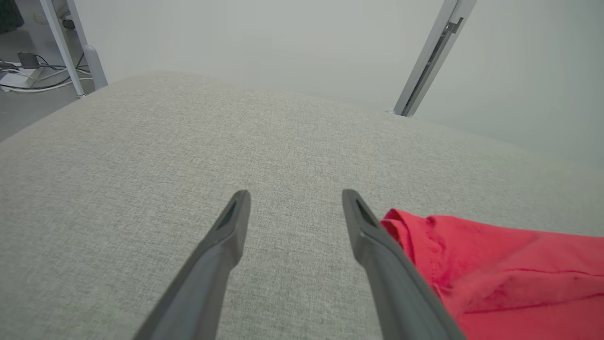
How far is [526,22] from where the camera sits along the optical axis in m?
0.515

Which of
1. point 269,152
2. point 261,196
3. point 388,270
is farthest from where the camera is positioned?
point 269,152

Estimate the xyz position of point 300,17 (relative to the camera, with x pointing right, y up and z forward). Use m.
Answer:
(0.001, 0.368, 0.585)

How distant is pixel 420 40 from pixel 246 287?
0.676 m

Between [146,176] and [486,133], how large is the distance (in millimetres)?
884

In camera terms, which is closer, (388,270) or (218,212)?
(388,270)

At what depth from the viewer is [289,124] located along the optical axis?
28.6 centimetres

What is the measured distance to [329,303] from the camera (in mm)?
138

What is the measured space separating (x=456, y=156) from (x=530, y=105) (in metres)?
0.597

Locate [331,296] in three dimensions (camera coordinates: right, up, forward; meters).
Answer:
(0.019, -0.081, 0.141)

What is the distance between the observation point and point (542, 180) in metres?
0.287

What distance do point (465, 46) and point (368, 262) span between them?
2.337 ft

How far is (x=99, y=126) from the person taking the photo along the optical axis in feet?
0.779

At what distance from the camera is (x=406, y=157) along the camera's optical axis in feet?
0.876

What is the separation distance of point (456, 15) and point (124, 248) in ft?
2.415

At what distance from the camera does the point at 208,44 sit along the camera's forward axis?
659mm

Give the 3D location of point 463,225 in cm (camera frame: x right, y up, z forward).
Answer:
(12.3, -4.7, 17.2)

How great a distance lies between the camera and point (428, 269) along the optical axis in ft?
0.478

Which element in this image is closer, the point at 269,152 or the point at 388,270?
the point at 388,270

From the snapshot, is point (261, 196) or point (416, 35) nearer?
point (261, 196)

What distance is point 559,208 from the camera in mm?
244

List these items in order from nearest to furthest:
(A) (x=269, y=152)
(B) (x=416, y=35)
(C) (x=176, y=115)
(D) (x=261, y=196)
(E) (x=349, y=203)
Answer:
(E) (x=349, y=203) → (D) (x=261, y=196) → (A) (x=269, y=152) → (C) (x=176, y=115) → (B) (x=416, y=35)

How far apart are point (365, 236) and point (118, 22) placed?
0.898 m
